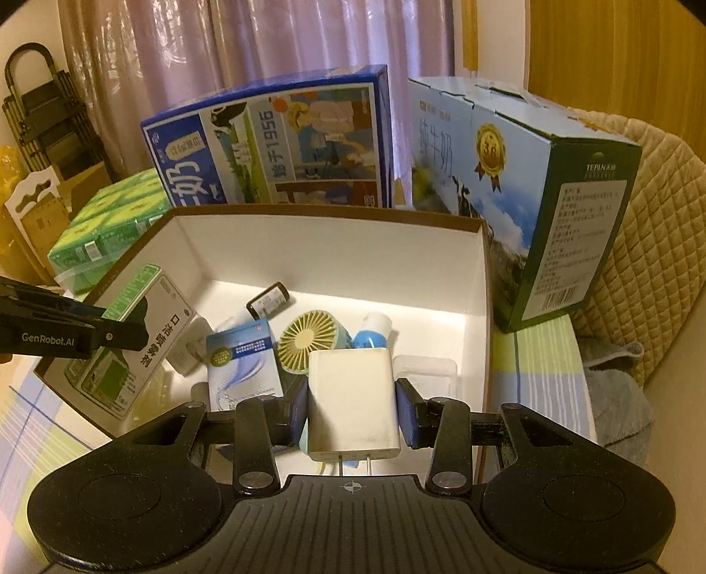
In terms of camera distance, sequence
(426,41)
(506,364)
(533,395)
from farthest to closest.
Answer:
(426,41), (506,364), (533,395)

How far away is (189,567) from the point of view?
0.033 meters

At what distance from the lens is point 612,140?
17.0cm

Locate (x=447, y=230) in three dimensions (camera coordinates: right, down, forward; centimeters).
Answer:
(8.0, -6.3, 26.7)

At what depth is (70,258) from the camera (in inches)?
15.09

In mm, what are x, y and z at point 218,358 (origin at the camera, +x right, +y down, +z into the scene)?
(-120, 47, 277)

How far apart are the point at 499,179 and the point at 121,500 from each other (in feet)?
0.979

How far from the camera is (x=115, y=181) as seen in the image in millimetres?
1449

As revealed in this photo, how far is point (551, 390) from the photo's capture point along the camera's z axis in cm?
26.1

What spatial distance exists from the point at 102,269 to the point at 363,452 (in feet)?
1.676

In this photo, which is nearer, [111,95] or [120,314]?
[120,314]

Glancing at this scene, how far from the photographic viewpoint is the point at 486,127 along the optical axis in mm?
233

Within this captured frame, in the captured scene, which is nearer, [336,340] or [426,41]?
[336,340]

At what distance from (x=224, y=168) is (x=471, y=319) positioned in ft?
0.990

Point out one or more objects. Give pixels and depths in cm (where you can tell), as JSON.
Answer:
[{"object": "clear case", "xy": [426, 373]}, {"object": "green medicine box", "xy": [159, 315], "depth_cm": 22.4}, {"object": "blue tube", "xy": [373, 336], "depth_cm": 29.5}, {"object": "dark bottle", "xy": [267, 300], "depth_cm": 34.8}, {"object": "white plug charger", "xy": [352, 402], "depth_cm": 12.7}]

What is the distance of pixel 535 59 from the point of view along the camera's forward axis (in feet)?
0.931

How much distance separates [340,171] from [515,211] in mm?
171

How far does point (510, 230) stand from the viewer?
0.825 ft
